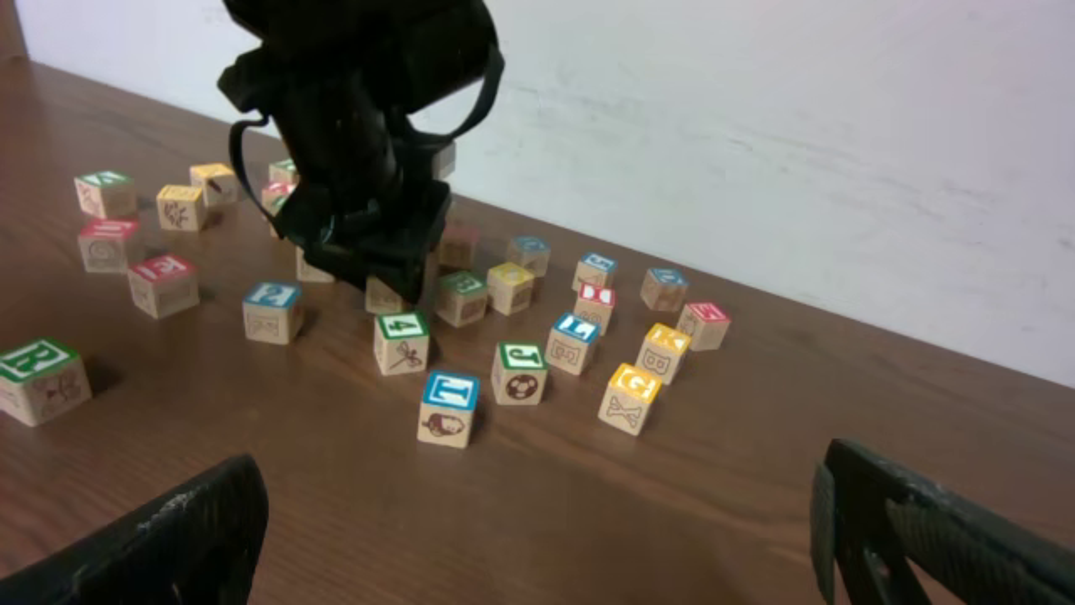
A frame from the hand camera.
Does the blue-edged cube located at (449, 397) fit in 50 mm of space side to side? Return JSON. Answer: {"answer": true}
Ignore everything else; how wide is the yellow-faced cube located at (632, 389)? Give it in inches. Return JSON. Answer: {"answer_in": 1.1}
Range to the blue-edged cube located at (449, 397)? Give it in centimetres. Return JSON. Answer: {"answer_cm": 31.5}
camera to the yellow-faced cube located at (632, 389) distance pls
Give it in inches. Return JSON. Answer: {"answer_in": 14.1}
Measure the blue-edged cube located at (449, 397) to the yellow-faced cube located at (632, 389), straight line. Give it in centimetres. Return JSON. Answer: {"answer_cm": 12.1}
